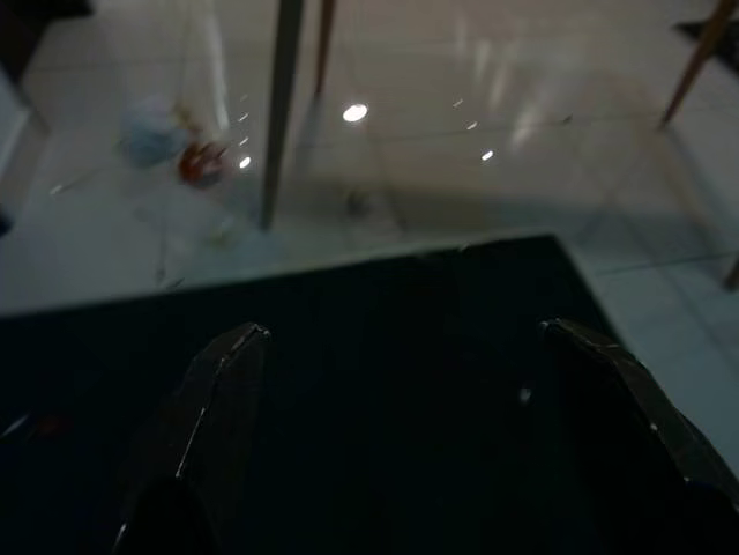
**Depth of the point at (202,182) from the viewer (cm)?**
121 centimeters

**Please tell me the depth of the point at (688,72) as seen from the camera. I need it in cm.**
134 centimeters

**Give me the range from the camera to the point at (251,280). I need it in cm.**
102 centimeters

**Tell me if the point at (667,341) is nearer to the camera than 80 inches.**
Yep

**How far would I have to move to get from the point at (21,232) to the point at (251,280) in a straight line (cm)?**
57 centimeters

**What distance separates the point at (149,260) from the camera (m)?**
1.05 meters

